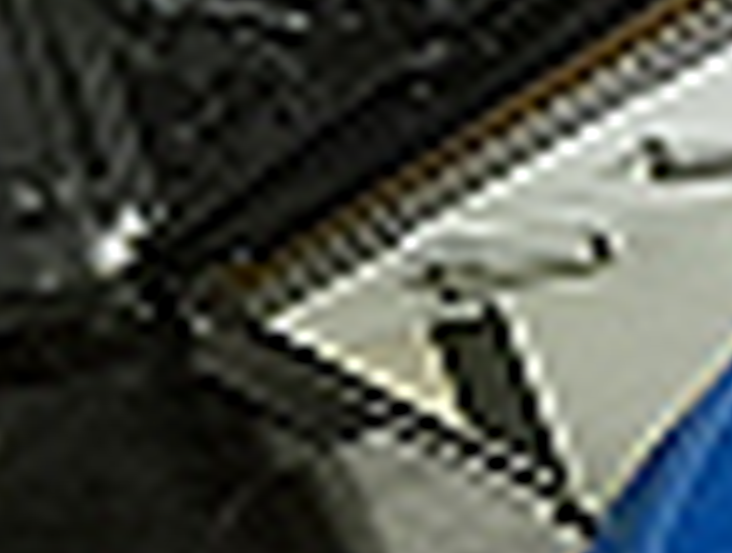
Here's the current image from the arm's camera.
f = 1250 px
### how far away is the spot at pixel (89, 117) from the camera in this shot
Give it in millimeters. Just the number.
862

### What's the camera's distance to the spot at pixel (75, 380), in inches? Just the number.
36.6

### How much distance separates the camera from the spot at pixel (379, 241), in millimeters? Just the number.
955

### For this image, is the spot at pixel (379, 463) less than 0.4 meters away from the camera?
no

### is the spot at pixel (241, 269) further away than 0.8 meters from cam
yes

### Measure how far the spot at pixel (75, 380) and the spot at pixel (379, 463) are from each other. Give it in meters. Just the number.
0.253

